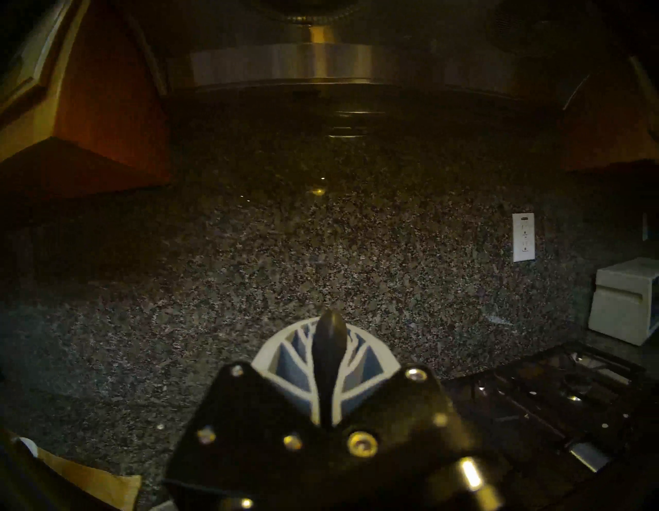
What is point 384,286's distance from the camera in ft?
1.670

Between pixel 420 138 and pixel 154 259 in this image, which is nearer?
pixel 154 259

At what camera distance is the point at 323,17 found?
1.045 ft

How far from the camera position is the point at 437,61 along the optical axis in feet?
1.339

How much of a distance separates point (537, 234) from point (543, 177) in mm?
144

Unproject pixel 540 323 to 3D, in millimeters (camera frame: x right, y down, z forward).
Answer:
(558, 181, 568)

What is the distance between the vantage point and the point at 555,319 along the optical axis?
575 mm

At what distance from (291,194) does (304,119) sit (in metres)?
0.145

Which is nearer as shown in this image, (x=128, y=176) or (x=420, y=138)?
(x=128, y=176)

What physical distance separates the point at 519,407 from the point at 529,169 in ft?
1.716

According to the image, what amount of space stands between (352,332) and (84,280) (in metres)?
0.601

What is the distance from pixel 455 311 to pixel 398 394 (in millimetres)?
544

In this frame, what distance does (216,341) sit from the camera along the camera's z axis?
47.8cm

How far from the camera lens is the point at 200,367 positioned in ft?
1.566

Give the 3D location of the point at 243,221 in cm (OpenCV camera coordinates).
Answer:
(-15.4, -6.0, 46.7)

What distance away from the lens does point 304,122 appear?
0.464m

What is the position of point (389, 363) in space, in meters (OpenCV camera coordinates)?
(0.023, 0.039, 0.086)

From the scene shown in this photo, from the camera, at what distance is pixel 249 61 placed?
383 millimetres

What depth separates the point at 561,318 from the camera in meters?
0.578

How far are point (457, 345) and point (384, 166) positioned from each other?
0.424 meters
